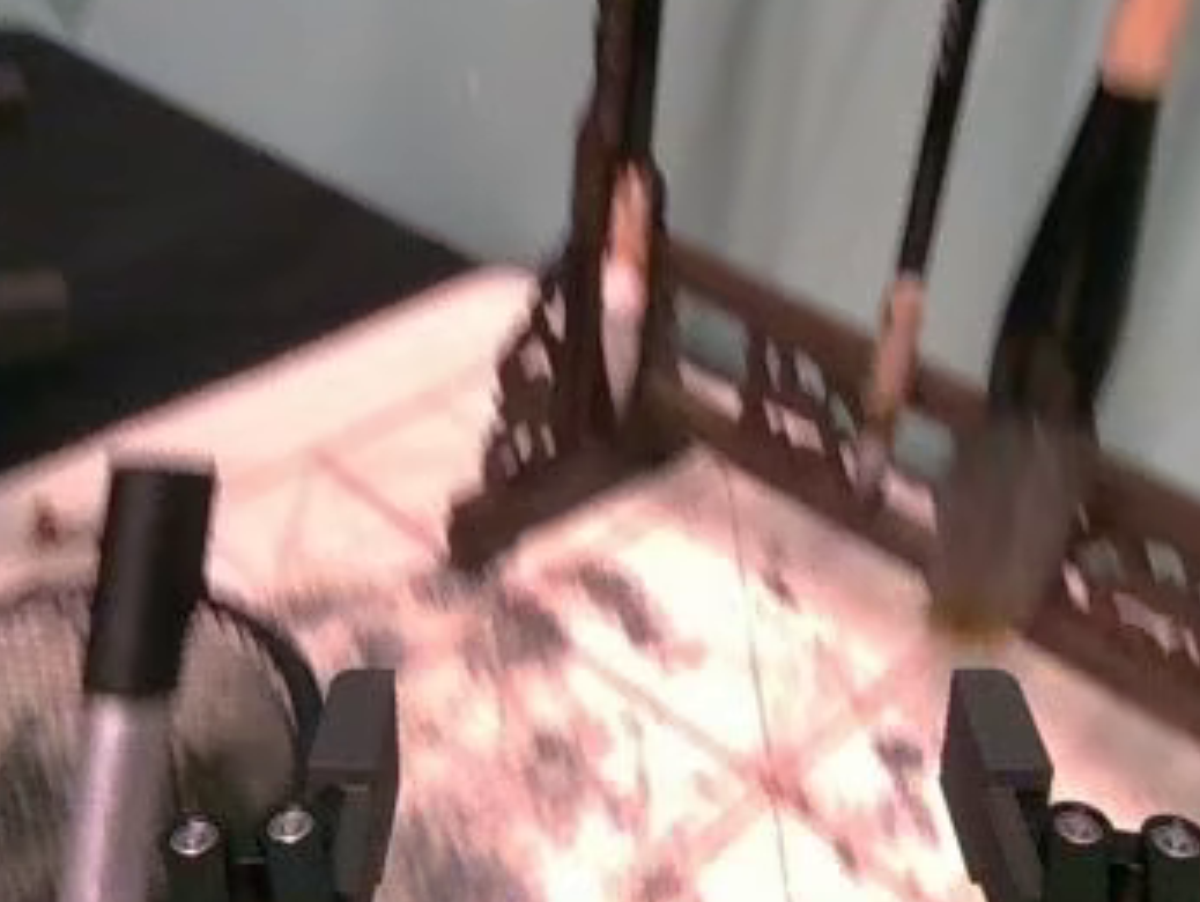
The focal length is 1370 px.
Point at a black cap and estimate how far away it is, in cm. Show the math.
Location: (157, 504)
Endpoints: (135, 694), (165, 467)
Apparent size = √((165 − 135)² + (694 − 467)²) = 229 px
True size ≈ 4.1 cm
Depth = focal length × true size ÷ apparent size = 1370 × 4.1 ÷ 229 = 24.5 cm
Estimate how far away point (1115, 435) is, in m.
0.422
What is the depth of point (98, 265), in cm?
54.8
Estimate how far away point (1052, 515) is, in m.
0.293
